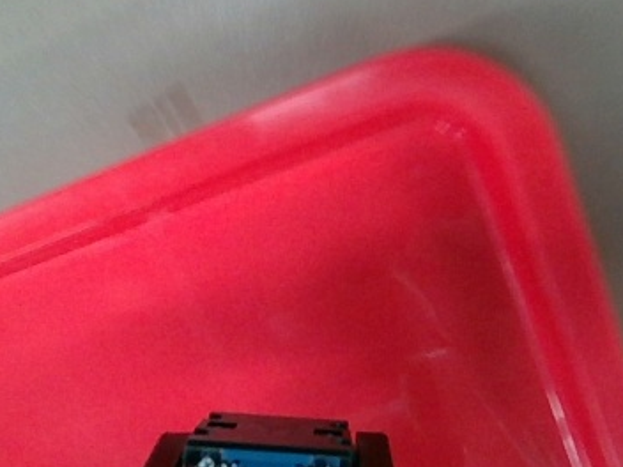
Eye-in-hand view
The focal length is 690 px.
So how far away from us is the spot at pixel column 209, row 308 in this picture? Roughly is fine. 24 cm
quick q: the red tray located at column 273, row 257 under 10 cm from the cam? no
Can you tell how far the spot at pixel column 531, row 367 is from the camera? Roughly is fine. 23 cm
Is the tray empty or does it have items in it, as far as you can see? The part of the tray in view is empty.
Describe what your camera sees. A bright red tray with a raised rim and a rounded corner fills most of the view, resting on a plain grey surface. No objects are visible on the part of the tray in view. Part of a black and blue gripper shows at the bottom edge.
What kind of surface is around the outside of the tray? A plain grey surface
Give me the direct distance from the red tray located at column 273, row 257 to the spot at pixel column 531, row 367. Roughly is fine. 9 cm
